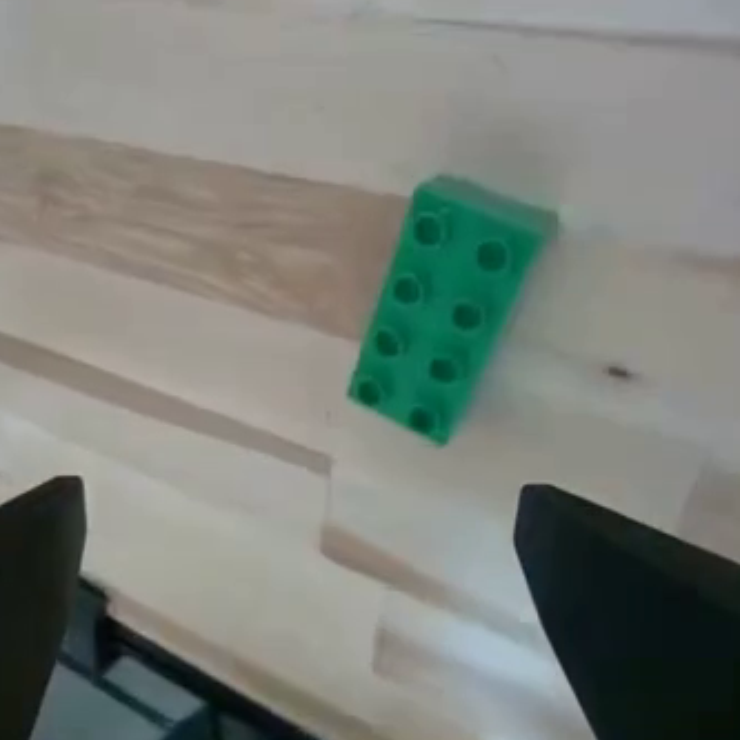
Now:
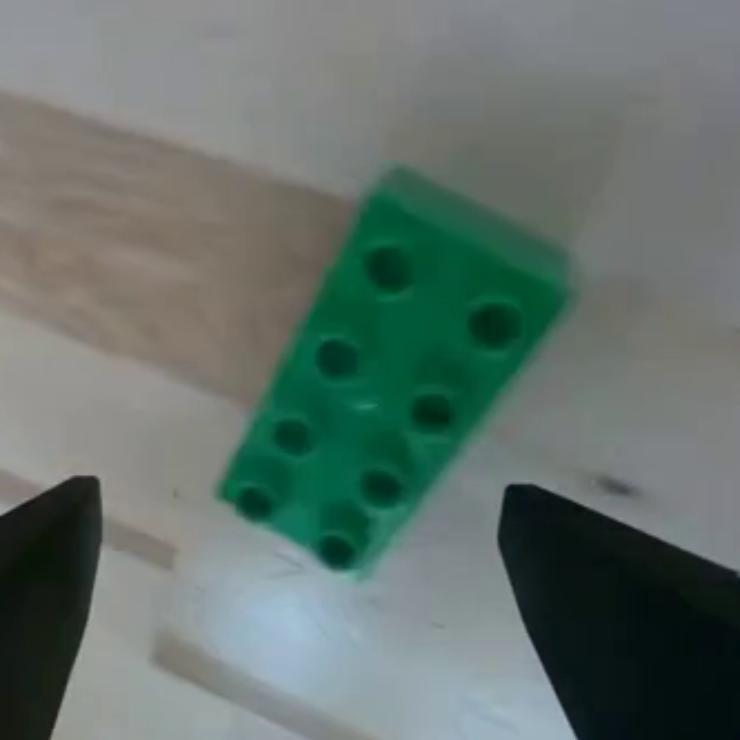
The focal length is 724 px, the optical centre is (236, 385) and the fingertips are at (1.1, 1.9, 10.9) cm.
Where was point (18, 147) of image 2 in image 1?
[220, 193]
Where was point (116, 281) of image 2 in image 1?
[279, 268]
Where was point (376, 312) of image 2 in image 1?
[424, 257]
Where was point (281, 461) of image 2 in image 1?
[382, 362]
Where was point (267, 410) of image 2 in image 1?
[371, 333]
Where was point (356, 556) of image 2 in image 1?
[435, 421]
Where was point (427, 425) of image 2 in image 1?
[464, 325]
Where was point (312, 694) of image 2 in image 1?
[434, 565]
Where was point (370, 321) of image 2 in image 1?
[421, 263]
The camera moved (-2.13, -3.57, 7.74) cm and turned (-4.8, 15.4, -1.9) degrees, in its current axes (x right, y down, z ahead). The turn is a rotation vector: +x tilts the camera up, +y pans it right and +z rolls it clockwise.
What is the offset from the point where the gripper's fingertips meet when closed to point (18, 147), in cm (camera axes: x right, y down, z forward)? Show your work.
Same point in image 1: (220, 193)
Lens distortion: small
With the camera's turn undone = (220, 193) rotated by (4.8, -15.4, 1.9) degrees = (24, 112)
Parallax in y = 112 - 147 = -35 px
Pixels from centre = 112 - 385 = -273 px
Depth = (focal length * move down - pixels from centre * move ahead) / parallax = (724 * (-3.57) - (-273) * 7.74) / (-35) = (-2584.68 - (-2113.02)) / (-35) = -471.66 / (-35) = 13.5 cm
Right of the camera = (x - centre x) * depth / focal length = (18 - 236) * 13.5 / 724 = -4.1 cm
Down from the camera = (y - centre y) * depth / focal length = (147 - 385) * 13.5 / 724 = -4.4 cm
From the fingertips = (right, down, depth) - fingertips = (-4.1, -4.4, 13.5) - (1.1, 1.9, 10.9) = (-5.2, -6.3, 2.6) cm
Would closing now pinch that exact spot? no
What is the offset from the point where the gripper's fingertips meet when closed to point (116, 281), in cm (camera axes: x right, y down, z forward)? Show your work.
Same point in image 1: (279, 268)
Lens distortion: small
With the camera's turn undone = (279, 268) rotated by (4.8, -15.4, 1.9) degrees = (86, 200)
Parallax in y = 200 - 281 = -81 px
Pixels from centre = 200 - 385 = -185 px
Depth = (focal length * move down - pixels from centre * move ahead) / parallax = (724 * (-3.57) - (-185) * 7.74) / (-81) = (-2584.68 - (-1431.9)) / (-81) = -1152.78 / (-81) = 14.2 cm
Right of the camera = (x - centre x) * depth / focal length = (116 - 236) * 14.2 / 724 = -2.4 cm
Down from the camera = (y - centre y) * depth / focal length = (281 - 385) * 14.2 / 724 = -2.0 cm
From the fingertips = (right, down, depth) - fingertips = (-2.4, -2.0, 14.2) - (1.1, 1.9, 10.9) = (-3.5, -3.9, 3.3) cm
Would closing now pinch that exact spot? no
